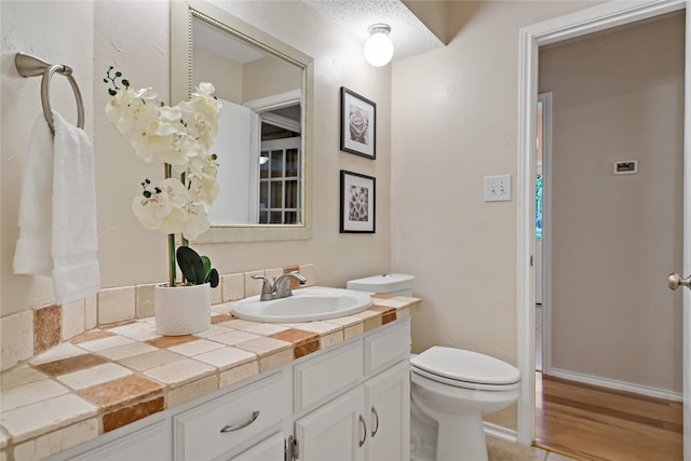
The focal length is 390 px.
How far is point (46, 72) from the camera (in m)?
0.773
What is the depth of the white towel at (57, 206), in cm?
74.6
